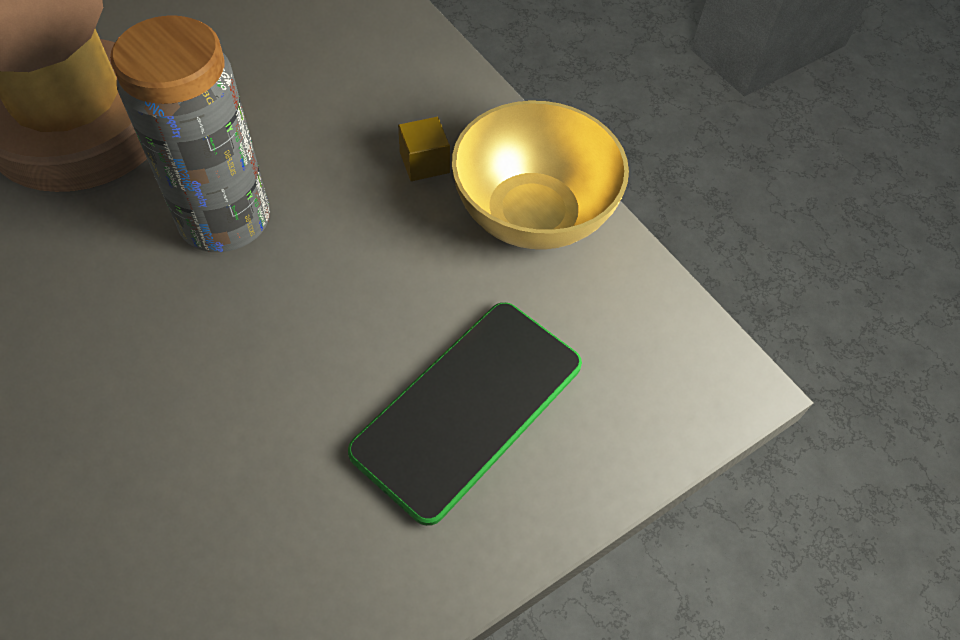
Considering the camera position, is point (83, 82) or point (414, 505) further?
point (83, 82)

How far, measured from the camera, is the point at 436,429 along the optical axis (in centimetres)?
49.4

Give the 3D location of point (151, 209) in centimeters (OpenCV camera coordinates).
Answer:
(-23.2, -7.8, 58.3)

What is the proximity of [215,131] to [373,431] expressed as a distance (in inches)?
7.76

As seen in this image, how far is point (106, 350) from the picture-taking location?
1.713 feet

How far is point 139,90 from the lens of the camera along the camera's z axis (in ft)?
1.451

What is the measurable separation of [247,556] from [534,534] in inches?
6.33

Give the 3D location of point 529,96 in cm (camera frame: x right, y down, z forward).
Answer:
(10.8, -49.0, 180.7)

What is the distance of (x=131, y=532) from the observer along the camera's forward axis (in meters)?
0.462

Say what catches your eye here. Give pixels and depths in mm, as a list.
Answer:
- bowl (539, 173): 608 mm
- phone (464, 412): 500 mm

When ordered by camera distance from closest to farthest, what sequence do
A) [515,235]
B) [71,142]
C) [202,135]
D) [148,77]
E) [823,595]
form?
[148,77] < [202,135] < [515,235] < [71,142] < [823,595]

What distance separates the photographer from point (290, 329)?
536 mm

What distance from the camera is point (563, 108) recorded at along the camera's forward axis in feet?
1.912

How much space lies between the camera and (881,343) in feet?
4.936

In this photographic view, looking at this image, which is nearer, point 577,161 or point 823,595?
point 577,161

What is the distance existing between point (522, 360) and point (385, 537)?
0.451 ft

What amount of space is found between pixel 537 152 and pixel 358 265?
0.157 metres

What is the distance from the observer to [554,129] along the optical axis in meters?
0.597
